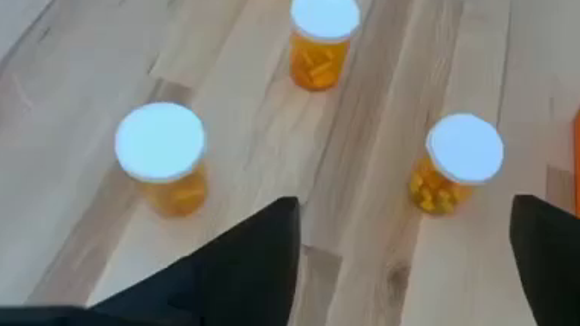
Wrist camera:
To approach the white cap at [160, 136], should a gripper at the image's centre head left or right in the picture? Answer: Left.
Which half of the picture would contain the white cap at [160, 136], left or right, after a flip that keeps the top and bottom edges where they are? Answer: Right.
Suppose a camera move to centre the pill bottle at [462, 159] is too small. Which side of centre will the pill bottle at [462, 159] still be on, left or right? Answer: Right.
